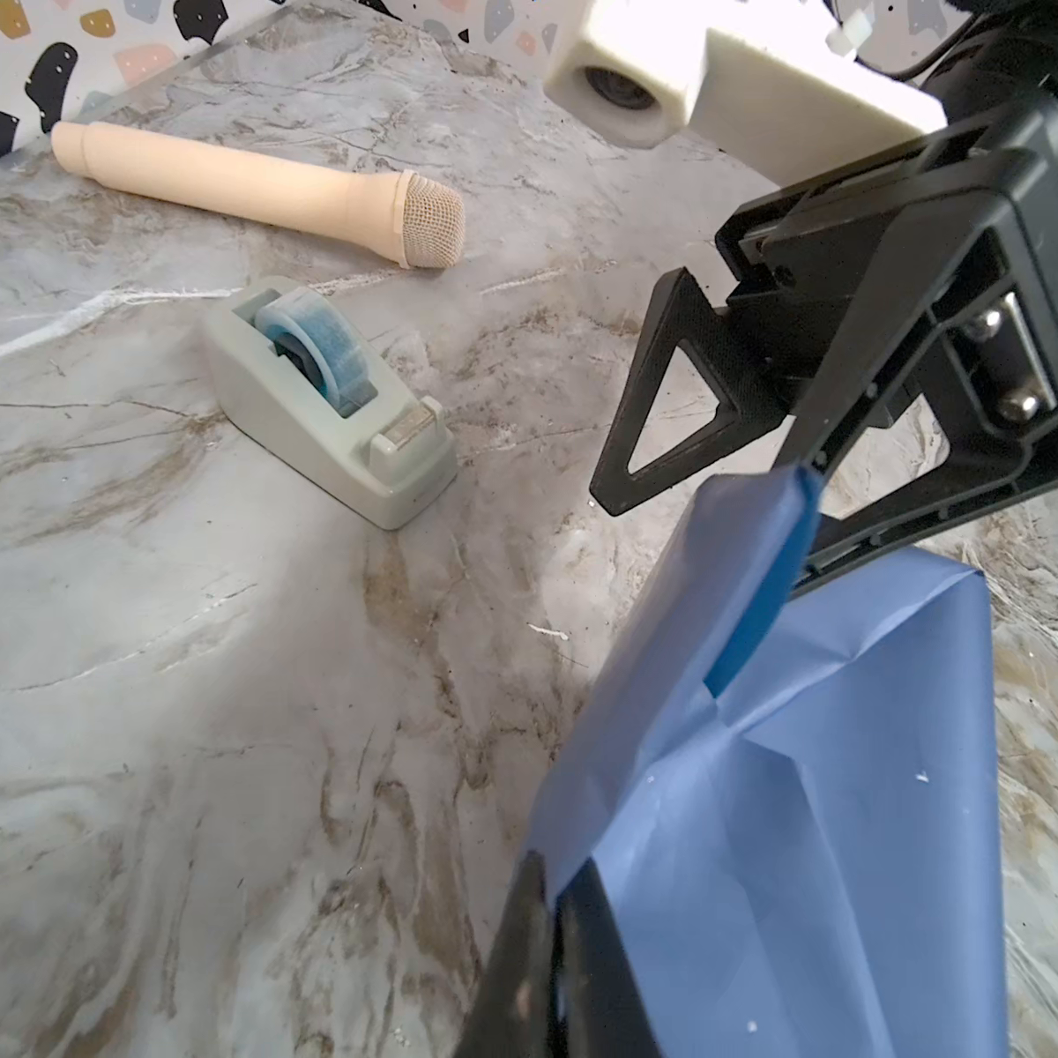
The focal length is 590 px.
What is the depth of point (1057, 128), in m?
0.144
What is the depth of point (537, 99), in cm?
51.8
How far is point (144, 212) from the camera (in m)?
0.355
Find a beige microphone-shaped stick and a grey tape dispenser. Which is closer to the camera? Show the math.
Beige microphone-shaped stick: pixel (250, 191), depth ≈ 34.6 cm
Grey tape dispenser: pixel (325, 403), depth ≈ 26.2 cm
Depths: 26.2 < 34.6
Answer: grey tape dispenser
